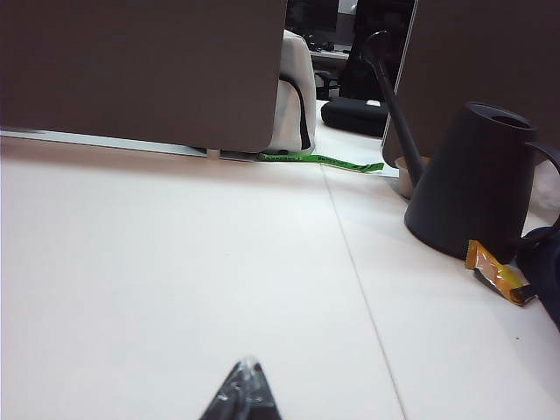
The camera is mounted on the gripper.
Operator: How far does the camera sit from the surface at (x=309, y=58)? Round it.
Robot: approximately 73 centimeters
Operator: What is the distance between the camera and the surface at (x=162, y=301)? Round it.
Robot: approximately 36 centimeters
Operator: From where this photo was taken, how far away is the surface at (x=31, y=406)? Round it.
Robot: approximately 25 centimeters
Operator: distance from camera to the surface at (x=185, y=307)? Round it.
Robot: approximately 35 centimeters
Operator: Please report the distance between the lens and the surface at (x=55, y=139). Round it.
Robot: approximately 70 centimeters
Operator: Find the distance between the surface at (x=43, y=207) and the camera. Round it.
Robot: approximately 48 centimeters
